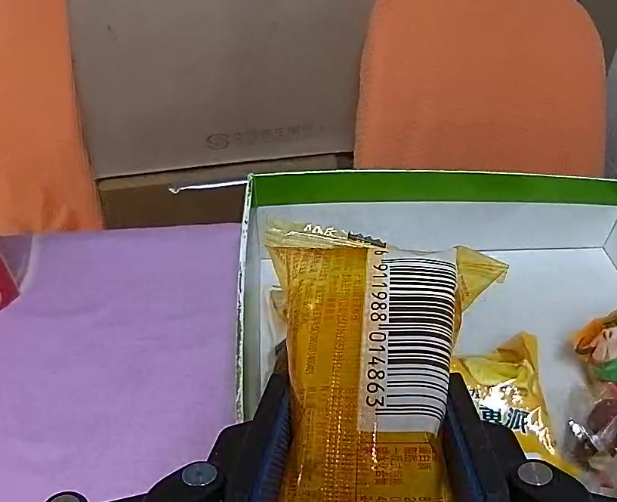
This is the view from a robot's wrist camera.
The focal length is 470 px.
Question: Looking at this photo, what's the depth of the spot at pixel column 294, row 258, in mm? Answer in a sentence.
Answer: From the viewpoint of this photo, the spot at pixel column 294, row 258 is 130 millimetres away.

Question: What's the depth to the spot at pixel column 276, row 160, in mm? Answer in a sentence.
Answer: In camera coordinates, the spot at pixel column 276, row 160 has a depth of 686 millimetres.

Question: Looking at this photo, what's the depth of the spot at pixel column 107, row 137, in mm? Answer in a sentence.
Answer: Relative to the camera, the spot at pixel column 107, row 137 sits at a depth of 627 millimetres.

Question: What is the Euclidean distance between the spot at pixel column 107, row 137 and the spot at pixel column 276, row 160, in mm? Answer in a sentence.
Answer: The segment joining the spot at pixel column 107, row 137 and the spot at pixel column 276, row 160 has a length of 259 millimetres.

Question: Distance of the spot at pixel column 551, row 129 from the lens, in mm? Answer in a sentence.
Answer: Along the camera's viewing axis, the spot at pixel column 551, row 129 is 550 millimetres out.

